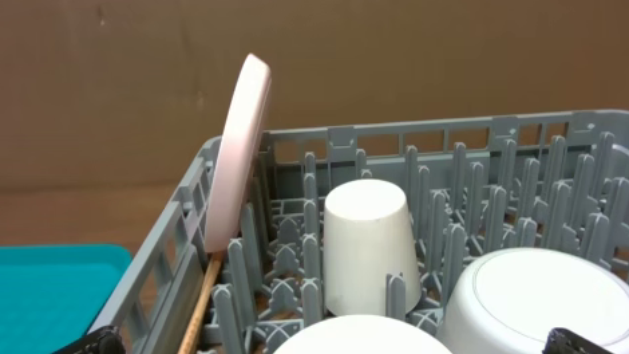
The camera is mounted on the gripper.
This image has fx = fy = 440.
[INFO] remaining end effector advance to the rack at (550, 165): 36.3 centimetres
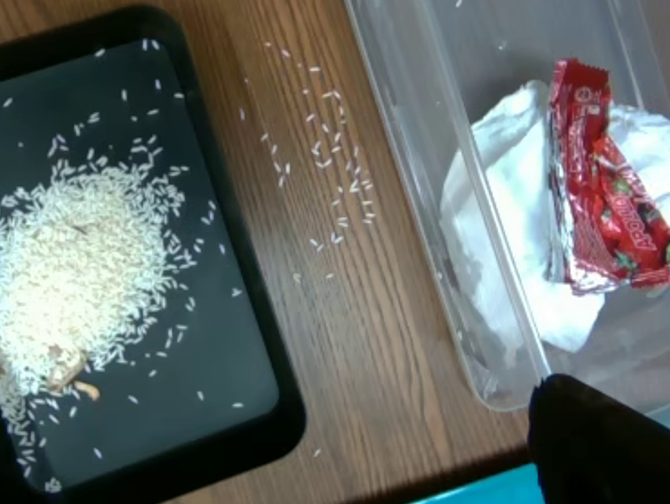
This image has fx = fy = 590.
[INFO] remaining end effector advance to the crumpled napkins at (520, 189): 24.3 centimetres
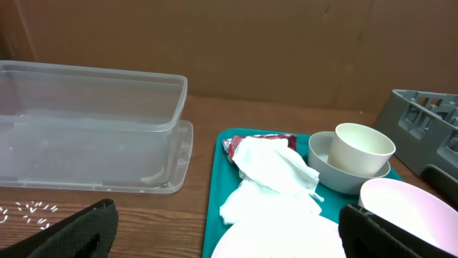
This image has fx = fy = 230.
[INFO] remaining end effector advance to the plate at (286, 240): 11.0 centimetres
